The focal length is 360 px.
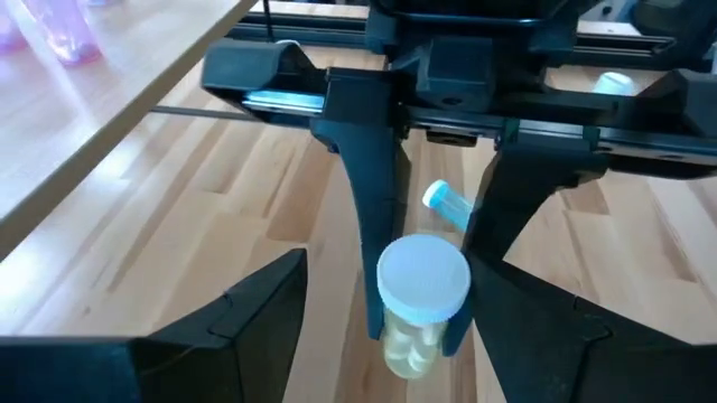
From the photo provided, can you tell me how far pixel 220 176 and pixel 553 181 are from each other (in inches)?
12.43

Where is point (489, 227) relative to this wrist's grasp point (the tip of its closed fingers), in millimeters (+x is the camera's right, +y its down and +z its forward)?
(36, -11, 22)

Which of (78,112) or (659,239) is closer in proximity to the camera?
(78,112)

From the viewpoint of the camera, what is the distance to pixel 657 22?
53.0 centimetres

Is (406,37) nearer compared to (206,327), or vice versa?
(206,327)

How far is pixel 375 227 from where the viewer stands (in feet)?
0.439

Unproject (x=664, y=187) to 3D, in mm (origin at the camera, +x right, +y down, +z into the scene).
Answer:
(301, -17, 355)

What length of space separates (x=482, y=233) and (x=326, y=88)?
7.8cm

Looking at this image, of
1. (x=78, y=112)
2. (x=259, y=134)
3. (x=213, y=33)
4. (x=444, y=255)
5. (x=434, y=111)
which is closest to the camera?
(x=444, y=255)

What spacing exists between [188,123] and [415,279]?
405mm

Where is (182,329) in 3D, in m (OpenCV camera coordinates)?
(-0.030, 0.021, 0.060)

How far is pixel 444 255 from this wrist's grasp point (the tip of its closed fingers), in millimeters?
15

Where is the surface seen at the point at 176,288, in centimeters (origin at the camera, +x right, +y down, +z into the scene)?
(-14.1, 6.4, 27.5)

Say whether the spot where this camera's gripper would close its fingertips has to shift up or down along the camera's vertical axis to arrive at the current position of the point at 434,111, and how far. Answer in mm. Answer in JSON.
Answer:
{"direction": "up", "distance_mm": 53}

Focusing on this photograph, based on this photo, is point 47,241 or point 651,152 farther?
point 47,241

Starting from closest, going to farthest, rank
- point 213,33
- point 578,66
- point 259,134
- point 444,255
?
1. point 444,255
2. point 213,33
3. point 259,134
4. point 578,66

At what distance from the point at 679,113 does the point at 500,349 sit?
91 mm

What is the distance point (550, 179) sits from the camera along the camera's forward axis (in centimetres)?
12.2

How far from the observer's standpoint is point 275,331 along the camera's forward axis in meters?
0.073

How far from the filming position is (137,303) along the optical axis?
0.266m

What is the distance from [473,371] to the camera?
236mm

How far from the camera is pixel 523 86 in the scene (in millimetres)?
125

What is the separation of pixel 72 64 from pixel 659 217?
0.468m

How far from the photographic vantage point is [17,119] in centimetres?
17.5

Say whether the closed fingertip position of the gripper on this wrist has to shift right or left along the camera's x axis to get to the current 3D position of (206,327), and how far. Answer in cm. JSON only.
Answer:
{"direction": "left", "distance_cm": 3.6}

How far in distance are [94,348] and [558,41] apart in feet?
0.435

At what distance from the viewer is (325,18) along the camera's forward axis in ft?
1.957
